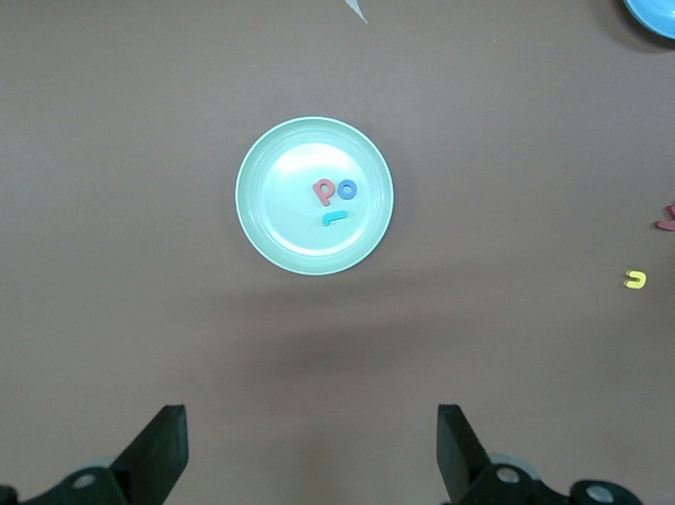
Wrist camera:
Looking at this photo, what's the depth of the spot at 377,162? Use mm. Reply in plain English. The range from the camera to the spot at 377,162 is 527 millimeters.
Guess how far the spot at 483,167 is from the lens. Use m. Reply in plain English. The spot at 483,167 sits 0.552 meters from the camera.
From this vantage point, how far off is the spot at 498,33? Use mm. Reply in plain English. The estimated depth of the spot at 498,33 from the camera is 527 millimeters.
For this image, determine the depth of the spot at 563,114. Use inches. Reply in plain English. The spot at 563,114 sits 21.3 inches from the camera.
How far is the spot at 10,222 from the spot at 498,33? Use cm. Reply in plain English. As the crow flies, the spot at 10,222 to the spot at 498,33 is 68.1 centimeters.
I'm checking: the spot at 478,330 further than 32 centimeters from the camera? Yes
